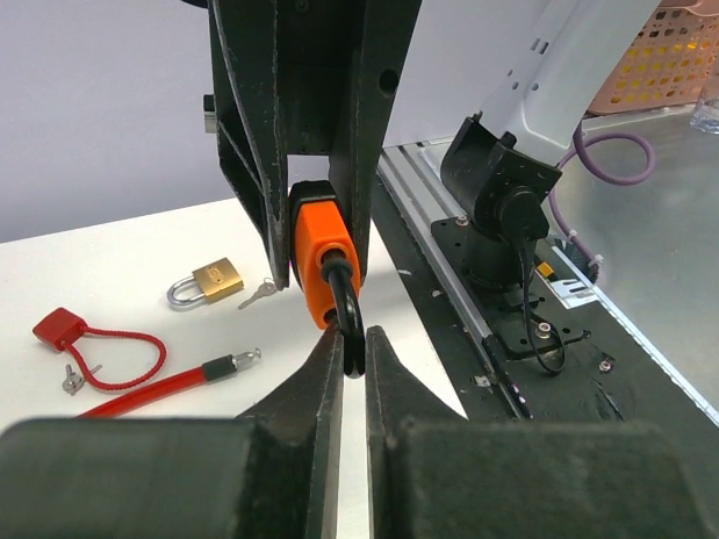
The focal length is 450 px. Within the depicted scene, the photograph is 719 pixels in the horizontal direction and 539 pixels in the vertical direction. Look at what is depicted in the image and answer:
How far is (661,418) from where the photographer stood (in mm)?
320

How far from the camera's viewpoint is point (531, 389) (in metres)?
0.35

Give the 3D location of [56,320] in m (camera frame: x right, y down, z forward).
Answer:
(-0.287, 0.048, 0.426)

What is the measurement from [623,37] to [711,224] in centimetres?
30.5

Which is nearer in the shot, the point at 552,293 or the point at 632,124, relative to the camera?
the point at 552,293

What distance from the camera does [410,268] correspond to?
1.625 feet

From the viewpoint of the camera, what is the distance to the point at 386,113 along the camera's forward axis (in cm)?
17.5

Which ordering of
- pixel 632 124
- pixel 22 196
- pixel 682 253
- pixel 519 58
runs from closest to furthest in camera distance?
pixel 519 58, pixel 682 253, pixel 22 196, pixel 632 124

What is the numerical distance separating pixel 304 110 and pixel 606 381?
1.001 ft

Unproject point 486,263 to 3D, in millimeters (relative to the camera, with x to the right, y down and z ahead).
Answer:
(115, -6, 409)

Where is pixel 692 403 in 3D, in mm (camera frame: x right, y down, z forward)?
(247, 100, 326)

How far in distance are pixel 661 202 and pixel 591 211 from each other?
0.09 metres

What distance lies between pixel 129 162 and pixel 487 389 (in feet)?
1.75

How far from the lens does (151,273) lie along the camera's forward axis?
501mm

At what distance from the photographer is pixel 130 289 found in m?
0.48

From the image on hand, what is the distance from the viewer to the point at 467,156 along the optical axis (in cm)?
36.8

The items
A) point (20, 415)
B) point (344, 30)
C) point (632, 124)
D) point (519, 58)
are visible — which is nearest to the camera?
point (344, 30)

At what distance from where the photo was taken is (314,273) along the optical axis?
0.15 metres

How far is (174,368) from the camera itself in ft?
1.30

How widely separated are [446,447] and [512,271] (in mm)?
397

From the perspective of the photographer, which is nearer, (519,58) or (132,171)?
(519,58)

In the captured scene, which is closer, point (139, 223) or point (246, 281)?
point (246, 281)
